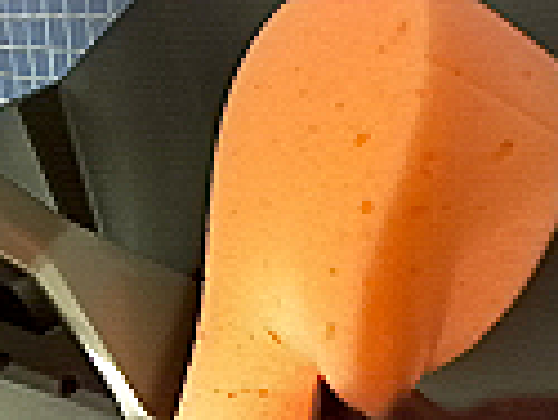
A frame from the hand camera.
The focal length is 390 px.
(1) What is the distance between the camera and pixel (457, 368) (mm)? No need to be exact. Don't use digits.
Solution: Two hundred thirteen millimetres.
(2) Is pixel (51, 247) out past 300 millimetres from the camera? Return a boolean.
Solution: False
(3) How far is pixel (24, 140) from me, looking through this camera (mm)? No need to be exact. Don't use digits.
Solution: Three hundred seventy-three millimetres.
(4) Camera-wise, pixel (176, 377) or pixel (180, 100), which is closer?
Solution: Pixel (176, 377).
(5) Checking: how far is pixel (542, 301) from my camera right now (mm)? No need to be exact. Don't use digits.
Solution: One hundred eighty-six millimetres.
